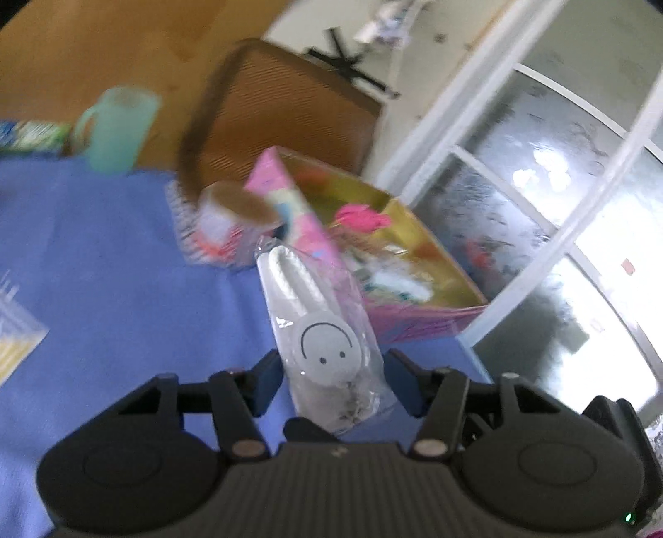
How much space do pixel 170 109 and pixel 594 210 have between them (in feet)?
2.329

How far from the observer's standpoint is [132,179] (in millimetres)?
310

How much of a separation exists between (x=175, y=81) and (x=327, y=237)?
13.50 inches

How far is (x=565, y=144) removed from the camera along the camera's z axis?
0.443 metres

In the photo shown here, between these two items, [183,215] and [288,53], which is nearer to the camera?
[183,215]

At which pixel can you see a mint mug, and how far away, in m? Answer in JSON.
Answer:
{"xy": [118, 128], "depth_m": 0.261}

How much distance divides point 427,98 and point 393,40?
0.240 metres

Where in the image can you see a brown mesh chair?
(281, 112)

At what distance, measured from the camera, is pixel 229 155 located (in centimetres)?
44.0

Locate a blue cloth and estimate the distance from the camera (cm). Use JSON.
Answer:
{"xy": [103, 269], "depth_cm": 20.1}

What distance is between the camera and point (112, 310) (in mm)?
184

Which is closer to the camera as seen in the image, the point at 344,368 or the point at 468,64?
the point at 344,368

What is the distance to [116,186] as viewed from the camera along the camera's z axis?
0.924ft

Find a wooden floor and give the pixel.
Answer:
(103,54)

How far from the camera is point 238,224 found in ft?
0.880

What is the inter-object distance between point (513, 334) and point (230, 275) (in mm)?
501

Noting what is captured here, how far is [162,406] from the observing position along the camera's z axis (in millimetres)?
74

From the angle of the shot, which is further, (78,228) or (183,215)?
(183,215)

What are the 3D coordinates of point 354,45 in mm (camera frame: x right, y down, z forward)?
(27, -415, 418)

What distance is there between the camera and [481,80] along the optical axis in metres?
0.540

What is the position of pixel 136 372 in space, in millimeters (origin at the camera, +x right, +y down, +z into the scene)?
(-134, 59, 166)
